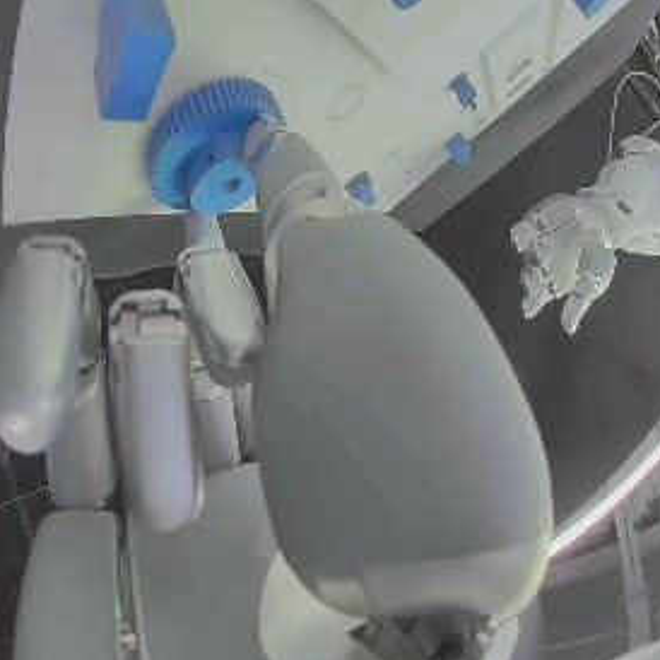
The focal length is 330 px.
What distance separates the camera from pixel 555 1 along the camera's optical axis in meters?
0.147

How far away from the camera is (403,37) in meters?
0.109

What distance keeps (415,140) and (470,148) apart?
0.165 m

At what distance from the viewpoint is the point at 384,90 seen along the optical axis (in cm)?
16.1

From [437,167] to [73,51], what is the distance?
375 mm

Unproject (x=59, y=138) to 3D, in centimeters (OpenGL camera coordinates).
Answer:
(-8.9, 4.8, -7.5)

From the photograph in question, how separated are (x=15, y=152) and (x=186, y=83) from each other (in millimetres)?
63

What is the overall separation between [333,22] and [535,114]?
467mm

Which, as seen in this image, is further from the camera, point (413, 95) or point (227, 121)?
point (413, 95)

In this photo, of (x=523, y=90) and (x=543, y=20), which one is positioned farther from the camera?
(x=523, y=90)

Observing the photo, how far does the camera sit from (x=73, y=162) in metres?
0.088

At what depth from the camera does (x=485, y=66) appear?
0.620ft

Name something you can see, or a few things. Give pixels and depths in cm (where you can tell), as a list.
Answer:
- toothed wheel [217, 145]
- blue block [133, 44]: 4.5 cm

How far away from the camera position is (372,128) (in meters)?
0.196

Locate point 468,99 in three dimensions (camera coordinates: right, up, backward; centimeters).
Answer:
(9.9, 12.2, -19.1)

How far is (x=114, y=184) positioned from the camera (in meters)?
0.112

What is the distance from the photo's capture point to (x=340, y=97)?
14.7cm

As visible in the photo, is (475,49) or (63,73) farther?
(475,49)
